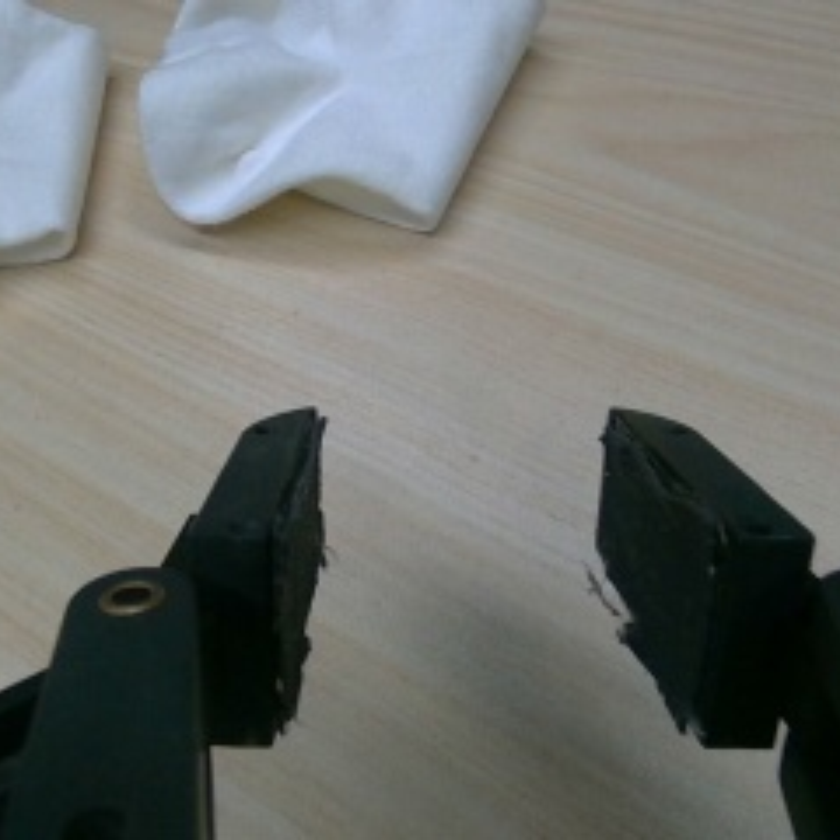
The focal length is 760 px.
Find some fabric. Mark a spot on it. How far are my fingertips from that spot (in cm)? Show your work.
Where the fingertips would meet: pixel (454, 464), depth ≈ 11.2 cm
Fabric: pixel (327, 96), depth ≈ 18.5 cm
Forward = object depth - fingertip depth = 18.5 - 11.2 = 7.3 cm
Right of the fingertips ≈ -2.5 cm
Down from the fingertips ≈ -8.5 cm
Total distance = √(forward² + right² + down²) = √(7.3² + (-2.5)² + (-8.5)²) = 11.5 cm
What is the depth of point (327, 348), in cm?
16.5
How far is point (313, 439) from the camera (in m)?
0.092
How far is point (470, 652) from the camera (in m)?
0.128
